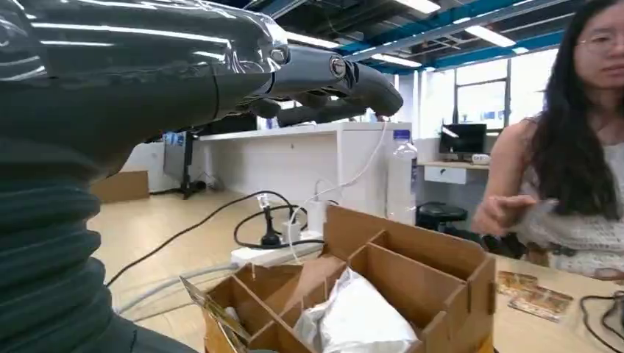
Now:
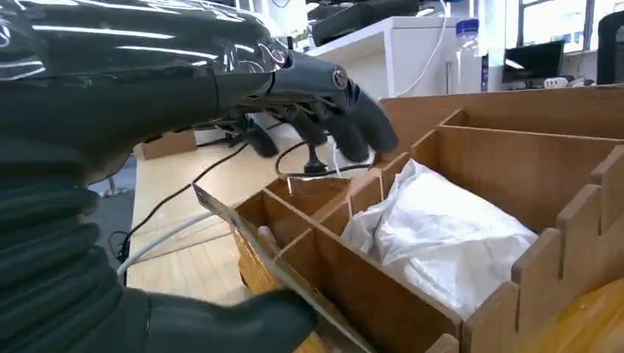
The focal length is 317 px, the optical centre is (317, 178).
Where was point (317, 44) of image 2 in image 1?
[280, 125]
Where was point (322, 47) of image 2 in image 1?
[284, 129]
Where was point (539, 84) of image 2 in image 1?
[469, 158]
